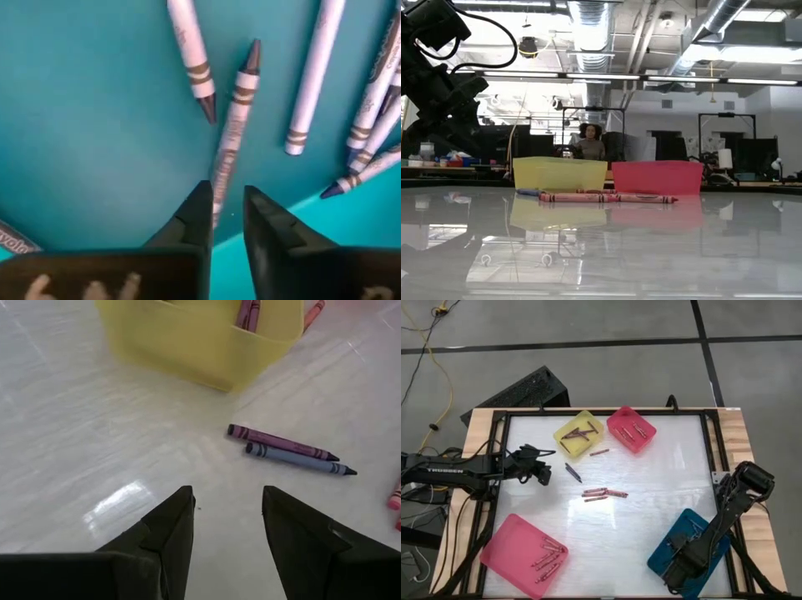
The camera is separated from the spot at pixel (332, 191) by 14.0 centimeters.
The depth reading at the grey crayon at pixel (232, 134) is 11.1 centimeters.
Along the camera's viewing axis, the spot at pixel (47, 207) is 11.6 centimeters out.
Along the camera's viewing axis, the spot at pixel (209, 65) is 9.8 centimeters out.
